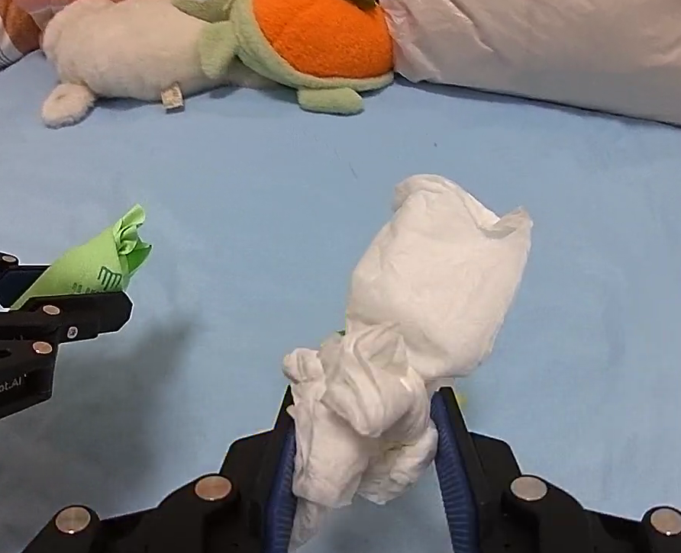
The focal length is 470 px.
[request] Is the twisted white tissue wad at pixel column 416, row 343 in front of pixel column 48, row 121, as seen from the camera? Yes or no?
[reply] Yes.
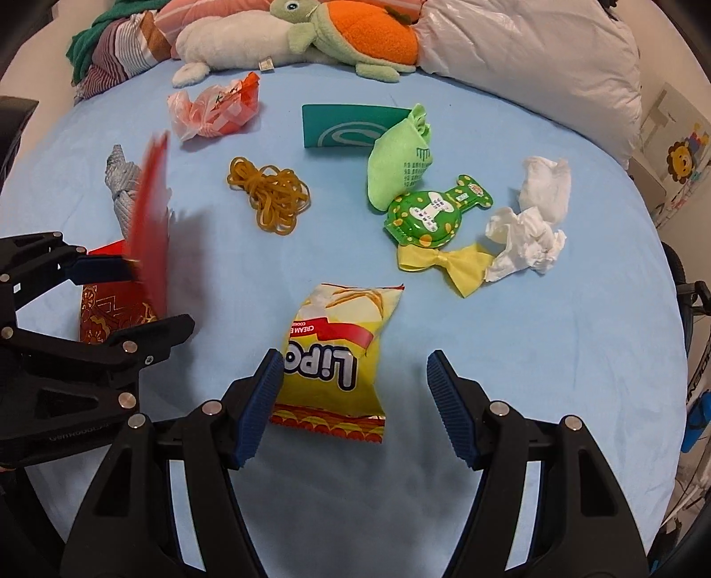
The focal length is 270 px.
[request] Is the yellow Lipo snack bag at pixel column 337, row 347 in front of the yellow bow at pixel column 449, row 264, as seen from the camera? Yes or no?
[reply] Yes.
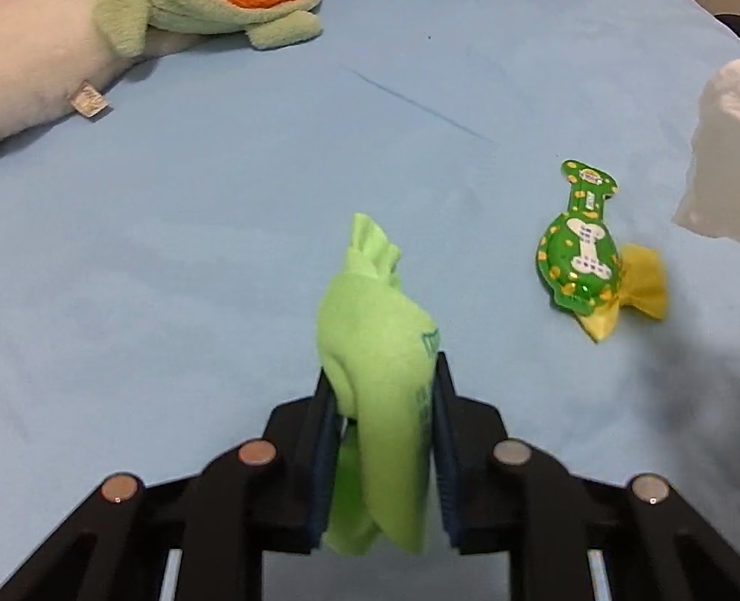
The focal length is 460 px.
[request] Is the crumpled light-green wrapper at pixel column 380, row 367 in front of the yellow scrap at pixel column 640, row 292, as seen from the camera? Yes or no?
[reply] Yes.
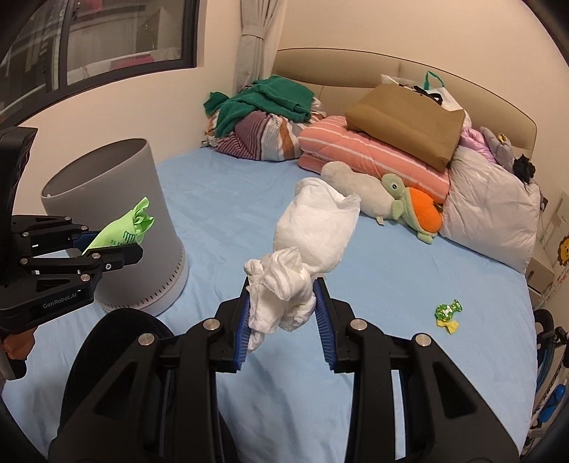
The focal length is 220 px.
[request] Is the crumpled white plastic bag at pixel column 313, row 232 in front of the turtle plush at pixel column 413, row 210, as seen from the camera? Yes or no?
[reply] Yes.
